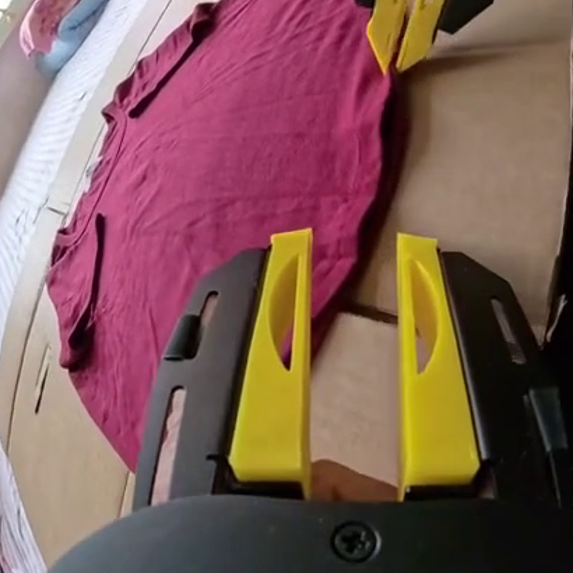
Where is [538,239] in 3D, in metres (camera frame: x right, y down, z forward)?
(0.144, -0.024, 0.195)

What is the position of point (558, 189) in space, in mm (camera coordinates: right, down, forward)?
(158, -54, 190)

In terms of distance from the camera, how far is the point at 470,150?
0.753 feet

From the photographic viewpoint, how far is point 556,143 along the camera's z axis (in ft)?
0.631

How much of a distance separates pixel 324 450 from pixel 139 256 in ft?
1.102

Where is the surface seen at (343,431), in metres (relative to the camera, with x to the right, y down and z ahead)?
(0.035, 0.094, 0.247)

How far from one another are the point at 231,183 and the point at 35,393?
65.7 cm

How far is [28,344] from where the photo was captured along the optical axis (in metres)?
0.829

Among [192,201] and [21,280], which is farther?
[21,280]

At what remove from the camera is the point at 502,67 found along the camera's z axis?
0.723 ft

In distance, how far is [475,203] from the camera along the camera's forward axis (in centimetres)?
22.3

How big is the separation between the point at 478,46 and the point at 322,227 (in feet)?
0.605

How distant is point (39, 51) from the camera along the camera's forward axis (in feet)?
6.660

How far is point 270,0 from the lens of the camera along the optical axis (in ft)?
1.422

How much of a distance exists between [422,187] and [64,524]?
683mm

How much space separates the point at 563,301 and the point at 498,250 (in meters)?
0.049

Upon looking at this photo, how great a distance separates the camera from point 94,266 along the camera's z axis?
0.576 meters

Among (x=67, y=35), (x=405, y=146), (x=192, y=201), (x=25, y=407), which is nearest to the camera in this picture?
(x=405, y=146)

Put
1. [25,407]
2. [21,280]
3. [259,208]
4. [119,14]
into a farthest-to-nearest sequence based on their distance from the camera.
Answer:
[119,14] > [21,280] > [25,407] > [259,208]

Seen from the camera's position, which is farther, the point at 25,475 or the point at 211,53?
the point at 25,475

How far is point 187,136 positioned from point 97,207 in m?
0.288

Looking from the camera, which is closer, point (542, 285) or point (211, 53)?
point (542, 285)

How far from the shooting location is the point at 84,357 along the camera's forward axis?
1.719ft
